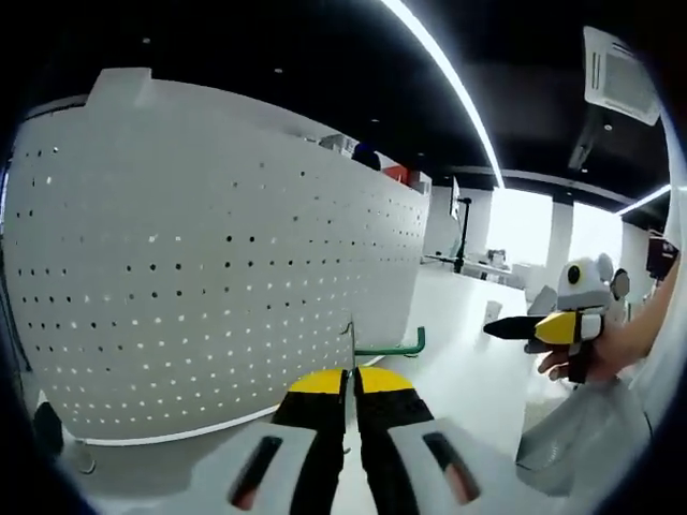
depth difference (pixel (261, 352) farther than pixel (184, 347)) - 7 cm
distance camera to pixel (282, 194) - 23 cm
more distant: pixel (481, 92) or pixel (324, 315) - Pixel (481, 92)
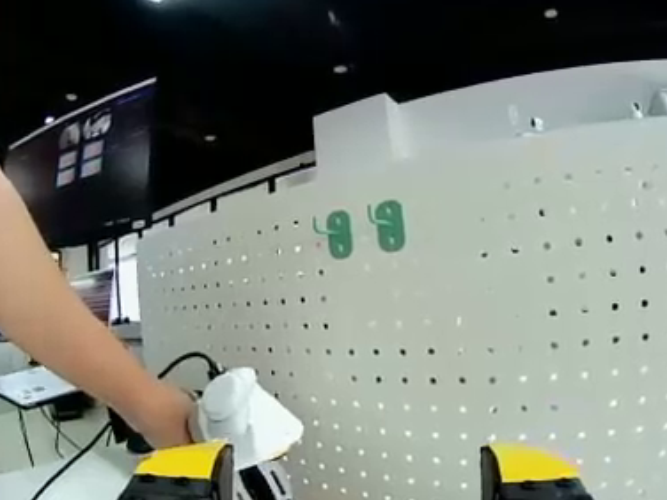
depth difference (pixel (360, 105) farther than pixel (433, 165)) - 271 cm
distance camera to pixel (327, 155) - 316 cm
more distant: pixel (332, 449) or pixel (566, 355) - Pixel (332, 449)
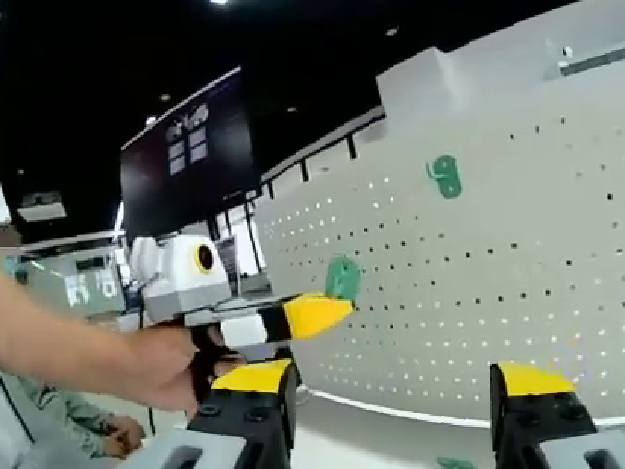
distance camera to pixel (568, 120) - 20 cm
more distant: pixel (367, 11) or pixel (545, 193) - Pixel (367, 11)
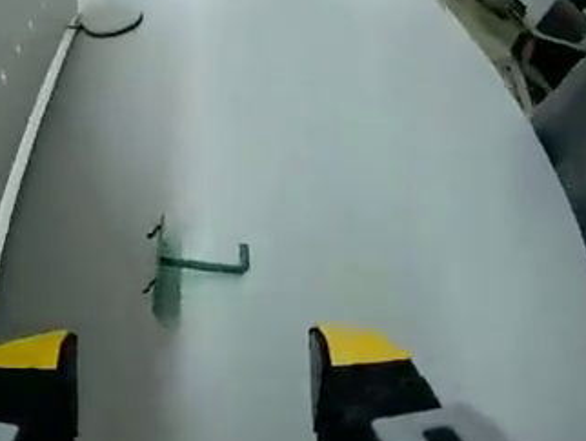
distance camera to pixel (273, 223) - 19 cm
more distant: pixel (404, 183) or pixel (131, 425) - Pixel (404, 183)
